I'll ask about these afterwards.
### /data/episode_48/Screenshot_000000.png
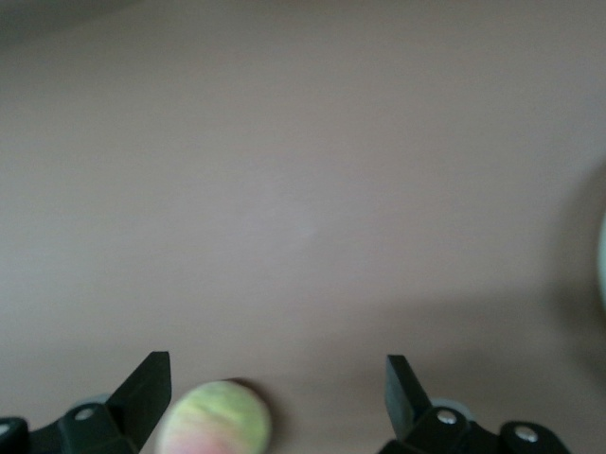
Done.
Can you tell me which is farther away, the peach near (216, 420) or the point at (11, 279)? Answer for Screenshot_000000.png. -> the point at (11, 279)
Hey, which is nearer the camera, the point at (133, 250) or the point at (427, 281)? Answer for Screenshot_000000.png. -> the point at (427, 281)
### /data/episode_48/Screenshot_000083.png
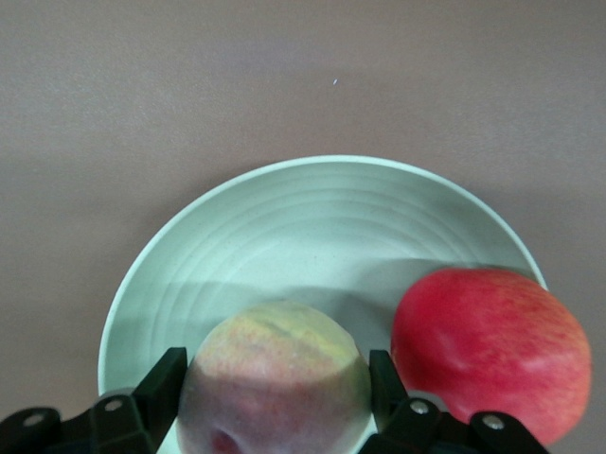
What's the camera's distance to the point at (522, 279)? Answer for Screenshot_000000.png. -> 26.7 cm
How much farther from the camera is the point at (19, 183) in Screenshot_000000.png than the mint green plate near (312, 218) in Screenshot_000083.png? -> 19.0 cm
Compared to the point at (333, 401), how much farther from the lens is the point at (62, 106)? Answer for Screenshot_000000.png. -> 7.9 cm
